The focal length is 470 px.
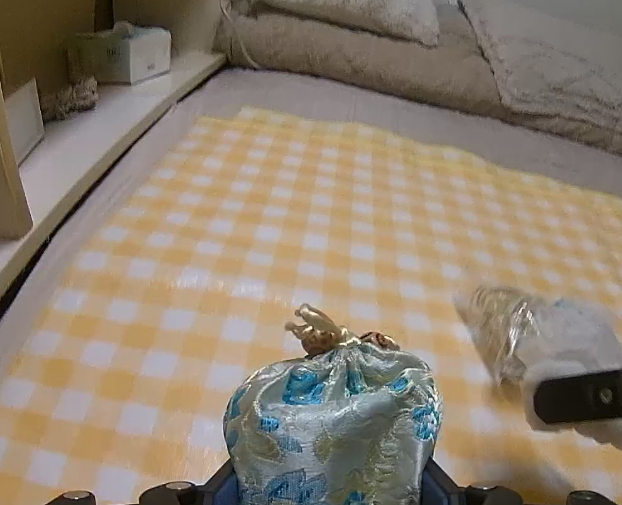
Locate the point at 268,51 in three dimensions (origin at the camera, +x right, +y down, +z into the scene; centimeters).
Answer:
(-8.1, -38.5, 82.7)

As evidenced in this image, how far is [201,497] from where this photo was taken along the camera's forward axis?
10.0cm

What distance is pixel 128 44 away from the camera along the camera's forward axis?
61.6 cm

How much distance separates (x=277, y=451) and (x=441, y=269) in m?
0.305

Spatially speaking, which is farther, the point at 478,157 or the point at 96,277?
the point at 478,157

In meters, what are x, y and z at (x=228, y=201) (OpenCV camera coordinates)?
(-0.074, -0.047, 0.419)

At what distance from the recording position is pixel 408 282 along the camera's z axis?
36.0cm

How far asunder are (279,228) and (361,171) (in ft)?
0.545

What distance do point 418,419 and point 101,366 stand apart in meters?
0.197

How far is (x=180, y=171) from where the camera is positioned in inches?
17.98

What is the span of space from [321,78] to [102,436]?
2.553ft

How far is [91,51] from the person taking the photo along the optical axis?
2.144 feet

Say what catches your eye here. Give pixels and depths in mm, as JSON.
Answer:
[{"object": "pouch", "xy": [332, 463], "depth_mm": 109}]

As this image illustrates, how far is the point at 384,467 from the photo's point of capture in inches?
4.38

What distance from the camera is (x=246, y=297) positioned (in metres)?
0.311

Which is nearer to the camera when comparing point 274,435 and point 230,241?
point 274,435

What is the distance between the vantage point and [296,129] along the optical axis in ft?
1.937

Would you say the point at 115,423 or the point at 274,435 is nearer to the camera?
the point at 274,435
